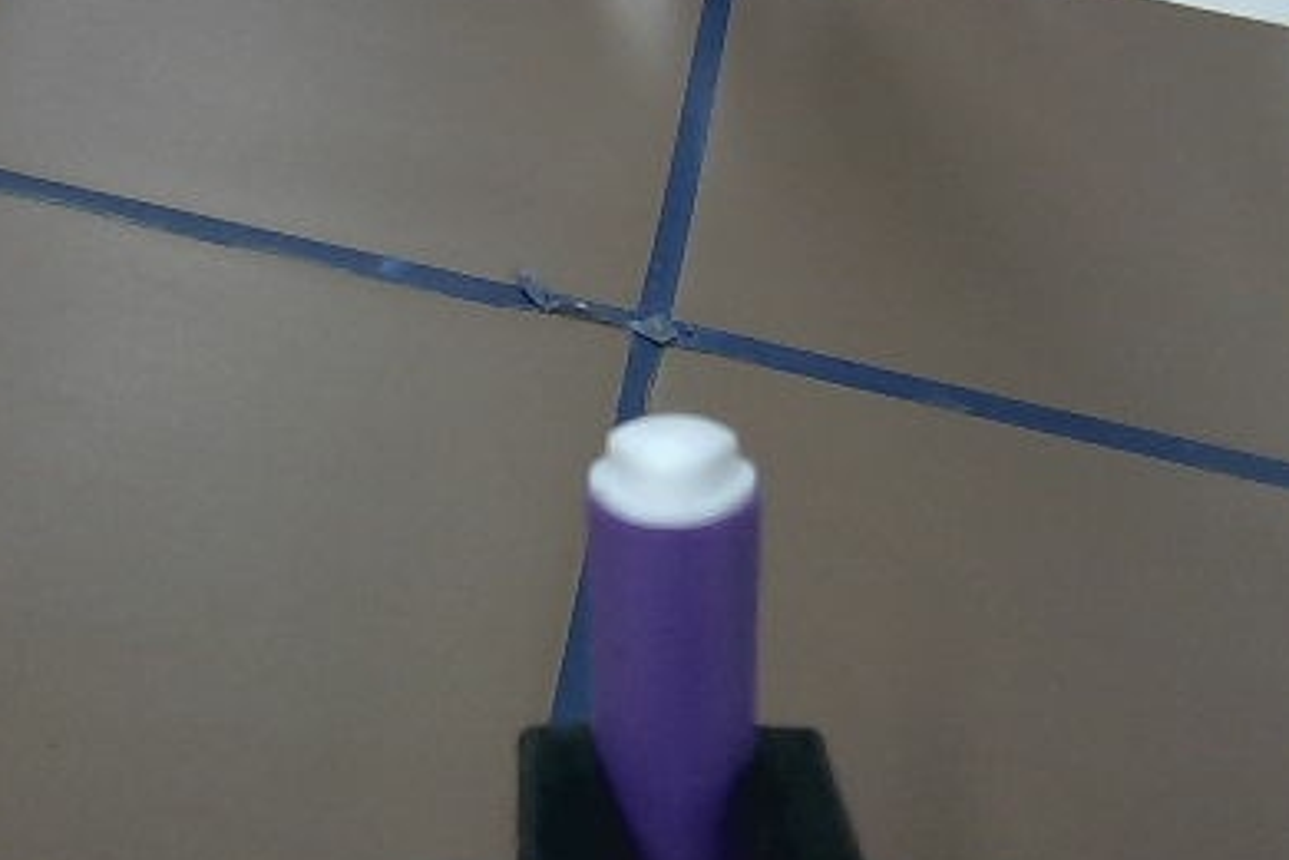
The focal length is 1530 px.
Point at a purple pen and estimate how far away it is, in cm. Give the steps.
Position in the image: (669, 491)
Endpoints: (596, 737), (751, 737)
Size in the image = 751 - 596 = 155 px
Actual size ≈ 1.5 cm
Distance from the camera = focal length × actual size / size in the image = 1530 × 1.5 / 155 = 14.8 cm
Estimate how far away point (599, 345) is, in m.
0.437
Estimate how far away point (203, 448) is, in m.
0.394
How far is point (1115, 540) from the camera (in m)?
0.413
